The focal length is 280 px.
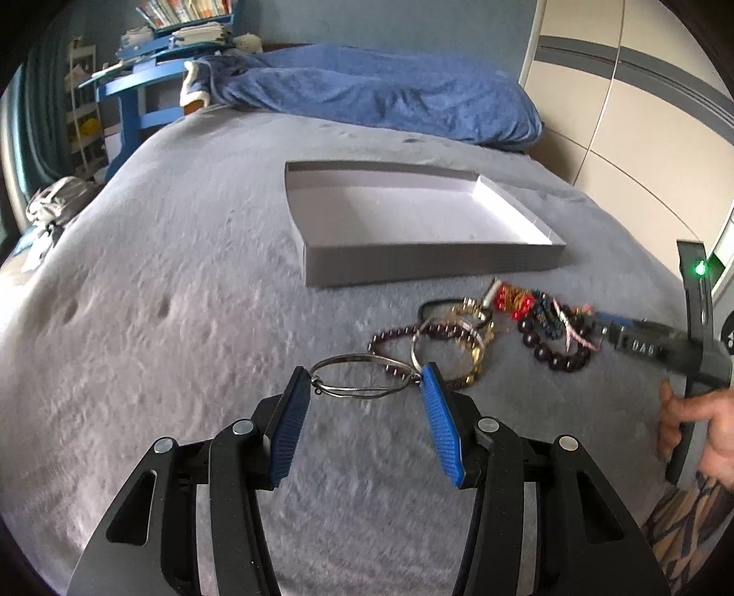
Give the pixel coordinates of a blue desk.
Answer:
(131,92)

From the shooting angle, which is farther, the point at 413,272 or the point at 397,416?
the point at 413,272

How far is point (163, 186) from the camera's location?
291 millimetres

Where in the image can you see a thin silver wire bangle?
(363,381)

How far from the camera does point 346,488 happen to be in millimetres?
111

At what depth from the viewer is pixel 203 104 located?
0.670 m

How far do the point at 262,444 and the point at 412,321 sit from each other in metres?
0.144

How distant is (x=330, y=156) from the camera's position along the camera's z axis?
44.5 centimetres

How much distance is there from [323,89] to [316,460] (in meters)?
1.063

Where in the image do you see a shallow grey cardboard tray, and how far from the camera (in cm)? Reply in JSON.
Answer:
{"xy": [431, 263], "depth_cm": 21.6}

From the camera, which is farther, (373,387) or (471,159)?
(471,159)

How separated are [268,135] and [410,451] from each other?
2.117ft

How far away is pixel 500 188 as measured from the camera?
35.6 centimetres

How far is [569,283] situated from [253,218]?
364 mm

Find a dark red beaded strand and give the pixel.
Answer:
(394,332)

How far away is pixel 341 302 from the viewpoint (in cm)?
19.9

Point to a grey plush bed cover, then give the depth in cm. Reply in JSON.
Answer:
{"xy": [174, 284], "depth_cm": 18.7}

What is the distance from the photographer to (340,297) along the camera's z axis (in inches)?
7.97

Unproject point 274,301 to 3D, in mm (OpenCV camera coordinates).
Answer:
(-65, -1, 191)

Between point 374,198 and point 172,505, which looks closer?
point 172,505

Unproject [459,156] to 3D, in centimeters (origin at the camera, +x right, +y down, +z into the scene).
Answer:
(23.9, -38.0, 63.3)

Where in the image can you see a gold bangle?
[476,353]

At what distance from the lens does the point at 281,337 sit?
0.559 ft
